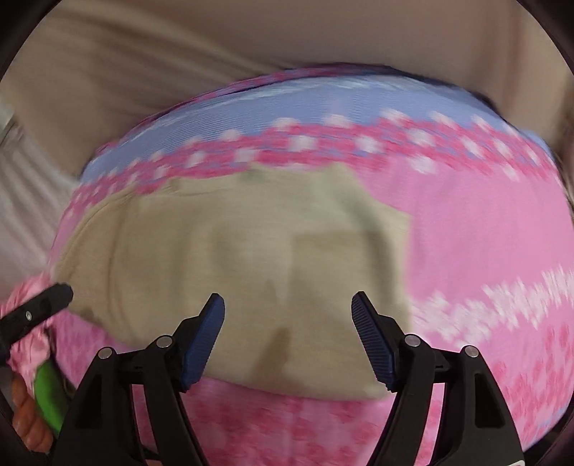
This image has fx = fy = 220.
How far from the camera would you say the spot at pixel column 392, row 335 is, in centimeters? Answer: 7.7 centimeters
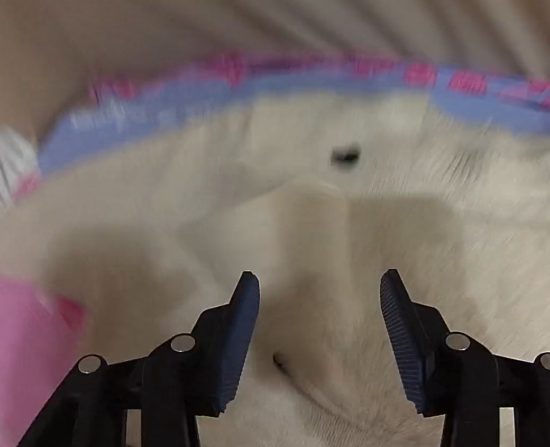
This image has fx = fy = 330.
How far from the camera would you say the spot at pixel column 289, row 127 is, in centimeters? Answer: 25.2 centimeters
